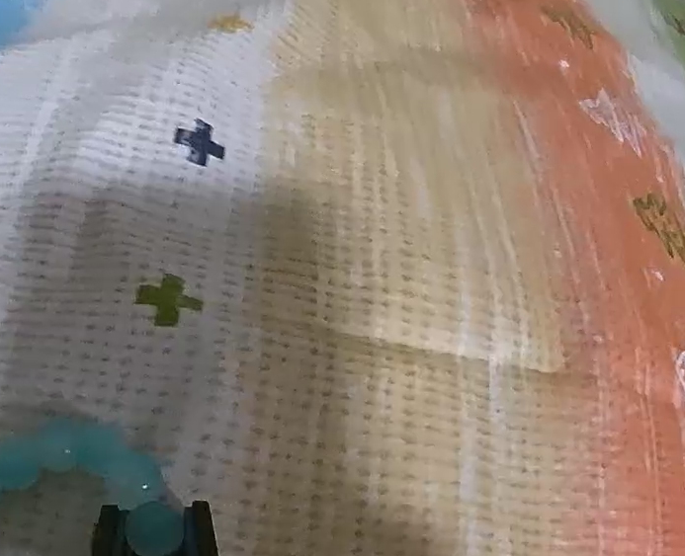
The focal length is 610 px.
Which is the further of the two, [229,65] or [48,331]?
[229,65]

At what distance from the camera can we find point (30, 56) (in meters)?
0.185

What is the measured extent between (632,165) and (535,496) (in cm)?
17.3

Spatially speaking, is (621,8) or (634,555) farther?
(621,8)

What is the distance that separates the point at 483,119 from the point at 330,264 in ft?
0.348

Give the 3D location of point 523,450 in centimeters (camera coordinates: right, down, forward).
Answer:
(5.1, 4.4, 15.7)

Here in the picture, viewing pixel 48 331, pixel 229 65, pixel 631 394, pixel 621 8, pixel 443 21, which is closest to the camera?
pixel 48 331

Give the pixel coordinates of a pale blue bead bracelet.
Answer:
(7,516)

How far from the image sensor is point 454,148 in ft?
0.706

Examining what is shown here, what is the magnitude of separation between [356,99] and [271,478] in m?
0.139

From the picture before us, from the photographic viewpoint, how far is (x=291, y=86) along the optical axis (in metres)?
0.208

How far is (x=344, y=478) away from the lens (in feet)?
0.451

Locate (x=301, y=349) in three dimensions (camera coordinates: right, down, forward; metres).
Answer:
(-0.010, 0.018, 0.152)

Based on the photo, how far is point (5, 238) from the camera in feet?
0.481

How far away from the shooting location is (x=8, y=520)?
0.109 meters

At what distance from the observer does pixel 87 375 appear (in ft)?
0.435

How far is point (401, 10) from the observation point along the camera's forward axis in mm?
268

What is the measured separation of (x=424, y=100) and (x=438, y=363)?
4.40 inches
